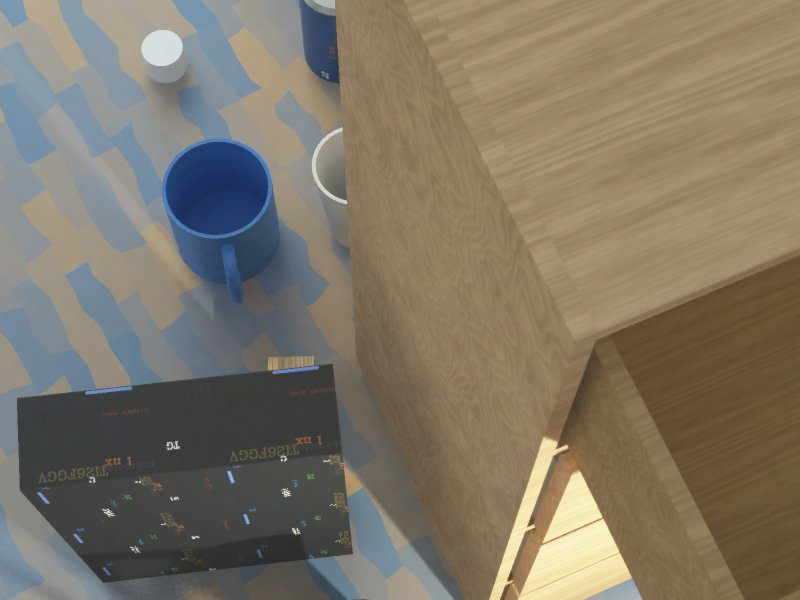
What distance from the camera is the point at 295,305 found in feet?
4.30

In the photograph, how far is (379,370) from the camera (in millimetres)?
1179

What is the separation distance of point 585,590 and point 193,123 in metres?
0.53

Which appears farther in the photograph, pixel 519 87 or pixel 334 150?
pixel 334 150

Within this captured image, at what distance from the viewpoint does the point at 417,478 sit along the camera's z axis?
3.978 ft

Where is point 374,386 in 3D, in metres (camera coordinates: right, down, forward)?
(-0.020, 0.069, 1.249)

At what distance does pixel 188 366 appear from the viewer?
129.1cm

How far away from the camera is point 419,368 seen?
983 mm

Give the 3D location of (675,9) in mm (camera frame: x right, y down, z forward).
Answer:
(112, -118, 637)

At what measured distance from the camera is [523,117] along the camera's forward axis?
619 mm

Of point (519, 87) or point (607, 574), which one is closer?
point (519, 87)

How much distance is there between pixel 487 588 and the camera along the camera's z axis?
3.525 feet

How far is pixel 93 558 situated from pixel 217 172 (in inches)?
13.58

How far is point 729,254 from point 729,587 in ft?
0.41

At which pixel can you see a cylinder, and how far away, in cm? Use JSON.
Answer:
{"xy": [164, 56], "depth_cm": 135.9}

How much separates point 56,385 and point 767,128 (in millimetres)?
803

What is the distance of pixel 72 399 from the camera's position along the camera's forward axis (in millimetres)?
969

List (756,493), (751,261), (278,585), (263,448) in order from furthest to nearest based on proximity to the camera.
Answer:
1. (278,585)
2. (263,448)
3. (756,493)
4. (751,261)
